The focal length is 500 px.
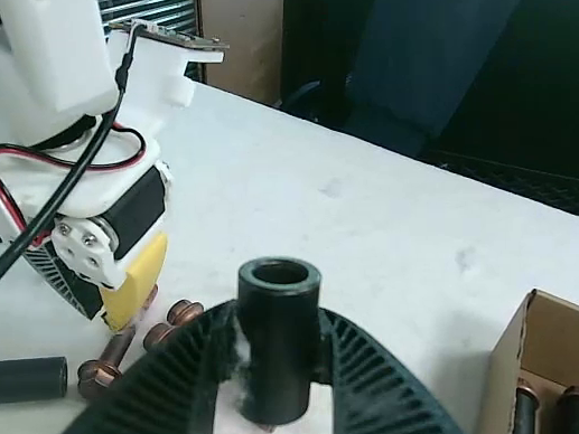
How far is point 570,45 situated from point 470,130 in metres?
0.162

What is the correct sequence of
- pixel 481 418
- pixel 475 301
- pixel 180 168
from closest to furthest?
1. pixel 481 418
2. pixel 475 301
3. pixel 180 168

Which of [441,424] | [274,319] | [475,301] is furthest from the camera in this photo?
[475,301]

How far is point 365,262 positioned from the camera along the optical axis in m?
0.373

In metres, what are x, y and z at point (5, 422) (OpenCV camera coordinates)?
(-0.135, 0.098, 0.238)

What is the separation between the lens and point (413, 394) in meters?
0.096

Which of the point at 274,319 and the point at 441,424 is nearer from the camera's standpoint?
the point at 441,424

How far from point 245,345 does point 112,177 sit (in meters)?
0.103

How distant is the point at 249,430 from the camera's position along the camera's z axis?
265 mm

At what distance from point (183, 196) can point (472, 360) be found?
0.794ft

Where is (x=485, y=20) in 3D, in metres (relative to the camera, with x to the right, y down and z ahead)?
(0.205, -0.205, 0.538)

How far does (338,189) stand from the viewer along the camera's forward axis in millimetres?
449

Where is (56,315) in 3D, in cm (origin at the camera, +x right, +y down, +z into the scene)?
(-13.7, 5.8, 29.6)

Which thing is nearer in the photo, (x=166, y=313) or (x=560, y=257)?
(x=166, y=313)

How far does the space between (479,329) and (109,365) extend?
23.7cm

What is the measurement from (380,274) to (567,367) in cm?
13.0

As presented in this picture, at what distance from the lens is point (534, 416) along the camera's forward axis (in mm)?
280

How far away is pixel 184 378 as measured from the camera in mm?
99

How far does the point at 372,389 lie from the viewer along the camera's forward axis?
9.7 centimetres

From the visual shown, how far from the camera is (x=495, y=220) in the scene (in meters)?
0.452

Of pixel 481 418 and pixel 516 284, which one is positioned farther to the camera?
pixel 516 284

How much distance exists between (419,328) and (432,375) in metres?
0.035

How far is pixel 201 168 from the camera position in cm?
43.7
